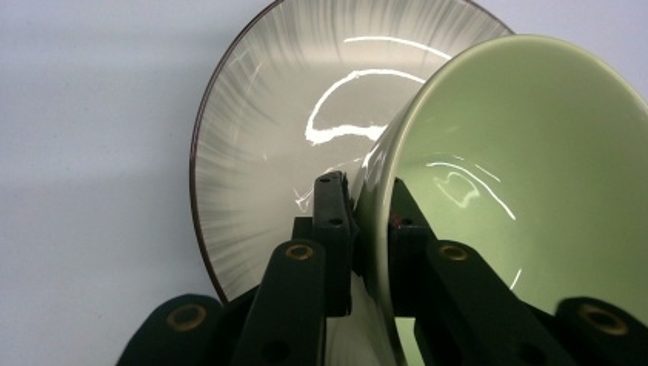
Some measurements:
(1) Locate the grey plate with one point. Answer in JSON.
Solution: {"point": [267, 137]}
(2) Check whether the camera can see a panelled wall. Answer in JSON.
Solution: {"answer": false}
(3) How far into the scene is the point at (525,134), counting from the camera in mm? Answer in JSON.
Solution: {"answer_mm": 117}
